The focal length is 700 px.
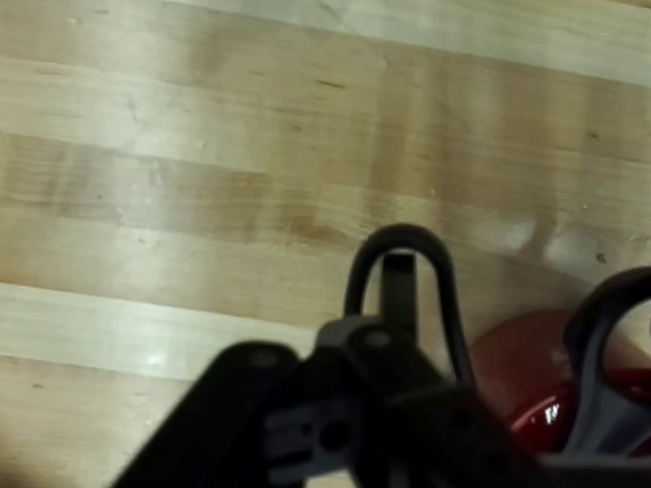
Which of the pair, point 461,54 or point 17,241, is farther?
point 17,241

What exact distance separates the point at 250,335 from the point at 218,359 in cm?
14.3

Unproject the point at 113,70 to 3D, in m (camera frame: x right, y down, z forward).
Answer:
(-0.071, -0.059, 0.247)

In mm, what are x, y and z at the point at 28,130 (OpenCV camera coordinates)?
(-100, -39, 252)

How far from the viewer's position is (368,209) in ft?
0.816

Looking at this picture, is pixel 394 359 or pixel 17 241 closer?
pixel 394 359

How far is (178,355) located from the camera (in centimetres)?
26.3

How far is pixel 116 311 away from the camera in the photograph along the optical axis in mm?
262

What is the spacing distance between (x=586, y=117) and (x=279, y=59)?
109 mm

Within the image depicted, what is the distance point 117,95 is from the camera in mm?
248

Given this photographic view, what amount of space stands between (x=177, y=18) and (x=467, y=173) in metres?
0.112

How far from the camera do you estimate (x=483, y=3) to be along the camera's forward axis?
23.4 centimetres

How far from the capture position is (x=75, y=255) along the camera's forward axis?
259mm

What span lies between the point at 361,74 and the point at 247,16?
0.043 metres

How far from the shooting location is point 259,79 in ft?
0.799

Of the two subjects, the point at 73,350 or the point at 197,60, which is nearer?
the point at 197,60

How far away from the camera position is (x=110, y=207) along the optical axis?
0.837 feet
